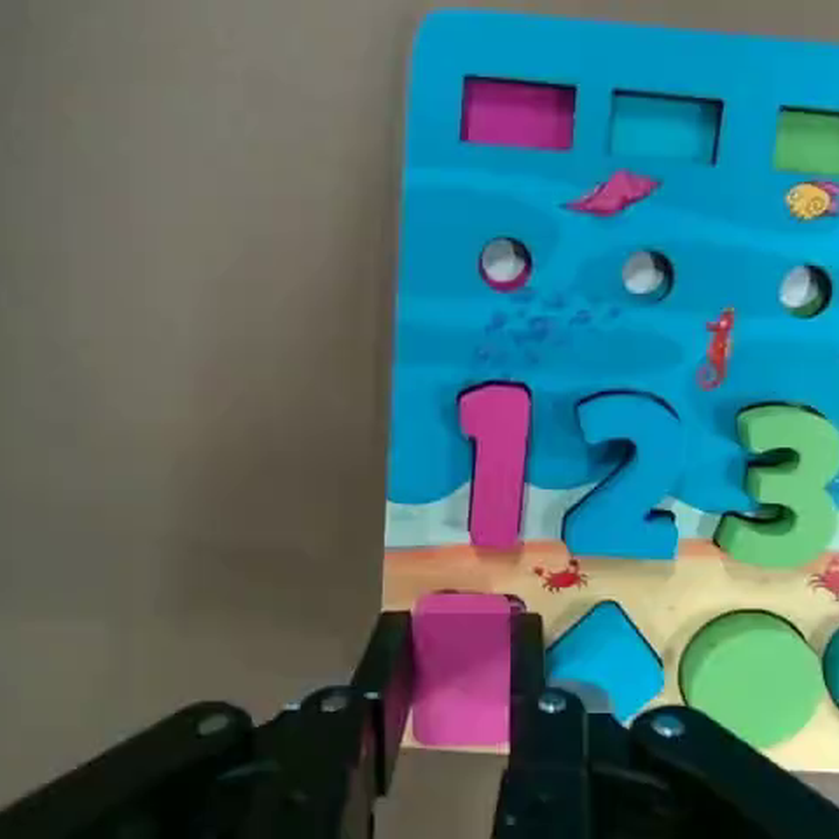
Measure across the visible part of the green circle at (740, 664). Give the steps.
Actual size ≈ 3.5 cm
Endpoints: (696, 636), (813, 711)
Size in the image = √((813 − 696)² + (711 − 636)²) = 139 px
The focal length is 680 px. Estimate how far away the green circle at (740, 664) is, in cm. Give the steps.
Depth = focal length × actual size ÷ size in the image = 680 × 3.5 ÷ 139 = 17.1 cm
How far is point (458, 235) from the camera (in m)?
0.150
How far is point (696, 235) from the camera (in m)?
0.151
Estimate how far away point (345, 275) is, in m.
0.156
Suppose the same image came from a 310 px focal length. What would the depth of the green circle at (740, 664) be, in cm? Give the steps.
Depth = focal length × actual size ÷ size in the image = 310 × 3.5 ÷ 139 = 7.8 cm
